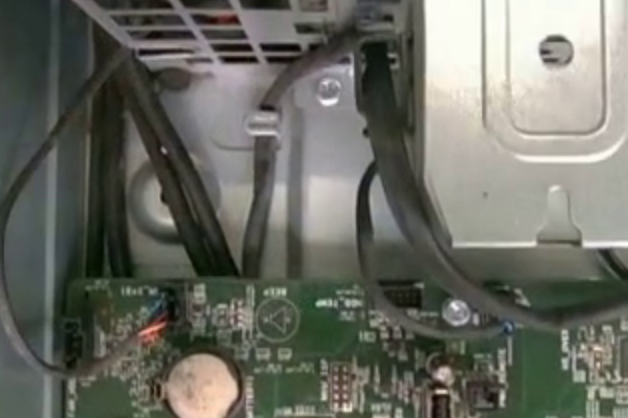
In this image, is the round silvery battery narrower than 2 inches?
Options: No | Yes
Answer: Yes
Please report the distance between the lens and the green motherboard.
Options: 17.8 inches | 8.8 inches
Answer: 8.8 inches
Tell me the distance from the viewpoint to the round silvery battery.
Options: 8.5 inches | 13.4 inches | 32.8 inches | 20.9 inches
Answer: 8.5 inches
